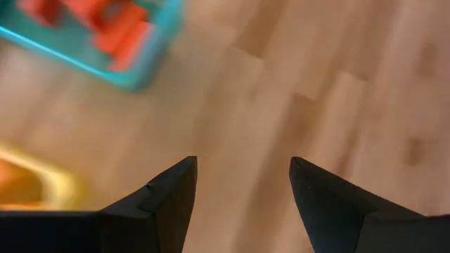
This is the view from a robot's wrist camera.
Sweeping your eyes across from the left edge, would the teal bin at column 61, row 42 be seen after or before the midpoint? Answer in JSON. -> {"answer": "before"}
To put the teal bin at column 61, row 42 at the image centre by turning the camera, should the camera turn left or right? Answer in JSON. -> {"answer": "left"}
Would rotating the camera to the left push the orange block at column 131, row 46 further from the centre of view? Answer in JSON. -> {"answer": "no"}
